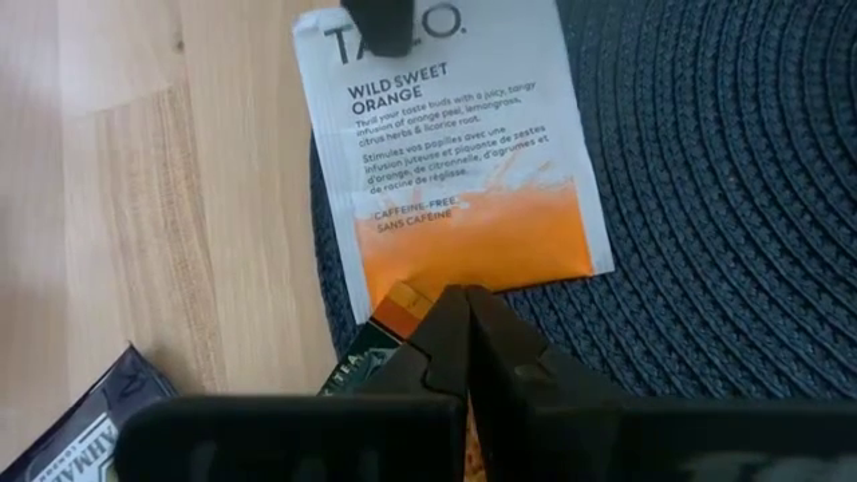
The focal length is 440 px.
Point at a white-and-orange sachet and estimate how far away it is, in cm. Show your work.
Pixel: (449, 154)
Edges: (326, 180), (579, 124)
Apparent span = √((579 - 326)² + (180 - 124)²) = 259 px
True span ≈ 6.7 cm
Depth = focal length · true span / apparent span = 440 · 6.7 / 259 = 11.4 cm
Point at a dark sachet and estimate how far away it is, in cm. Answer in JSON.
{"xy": [94, 422], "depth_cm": 10.9}
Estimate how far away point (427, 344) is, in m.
0.074
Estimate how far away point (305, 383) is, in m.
0.109
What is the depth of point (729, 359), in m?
0.096
